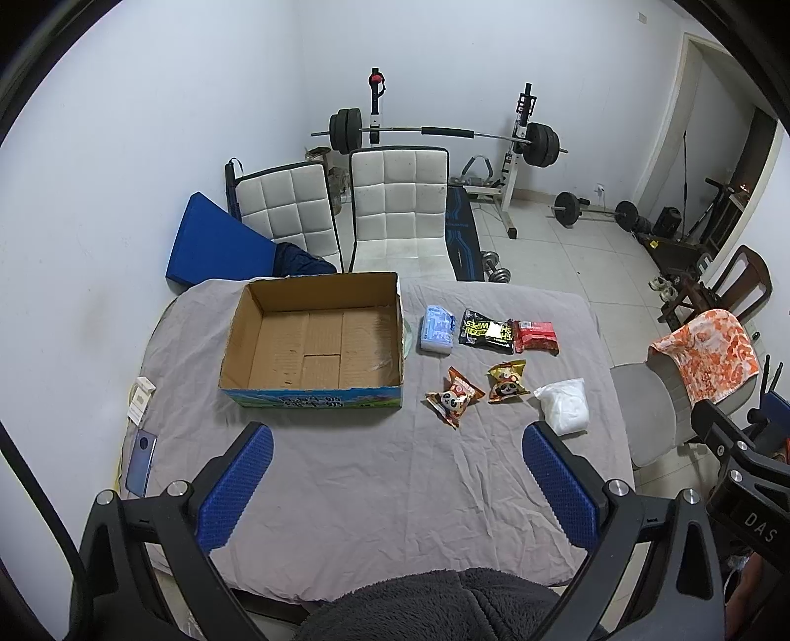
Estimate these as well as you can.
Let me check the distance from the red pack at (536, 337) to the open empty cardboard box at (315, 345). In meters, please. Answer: Best guess: 0.485 meters.
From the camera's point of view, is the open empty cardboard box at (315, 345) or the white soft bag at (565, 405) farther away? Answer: Looks like the open empty cardboard box.
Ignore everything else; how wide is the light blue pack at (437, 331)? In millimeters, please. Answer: The light blue pack at (437, 331): about 71 millimeters.
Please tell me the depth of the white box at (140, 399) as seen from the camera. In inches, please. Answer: Around 20.1 inches.
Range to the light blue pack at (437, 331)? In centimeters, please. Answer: 62.1 centimeters.
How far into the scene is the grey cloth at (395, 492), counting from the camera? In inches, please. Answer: The camera is 18.5 inches from the grey cloth at (395, 492).
